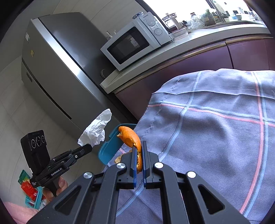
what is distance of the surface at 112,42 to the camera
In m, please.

0.576 m

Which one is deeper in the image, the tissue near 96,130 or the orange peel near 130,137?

the tissue

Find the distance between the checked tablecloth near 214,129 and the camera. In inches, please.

5.6 in

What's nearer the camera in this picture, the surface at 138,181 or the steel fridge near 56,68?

the surface at 138,181

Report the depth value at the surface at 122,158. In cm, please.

9.1 cm

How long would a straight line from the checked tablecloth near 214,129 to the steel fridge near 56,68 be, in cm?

81.5 cm

